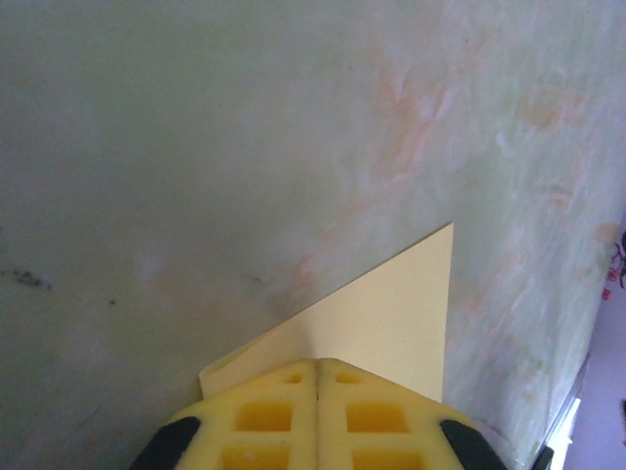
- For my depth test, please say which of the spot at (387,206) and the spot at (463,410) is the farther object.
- I'd go with the spot at (463,410).
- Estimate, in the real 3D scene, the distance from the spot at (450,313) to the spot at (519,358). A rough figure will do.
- Roughly 14 centimeters in a straight line.
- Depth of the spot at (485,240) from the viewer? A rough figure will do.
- Depth: 16 centimeters.
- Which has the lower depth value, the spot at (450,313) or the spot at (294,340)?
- The spot at (294,340).
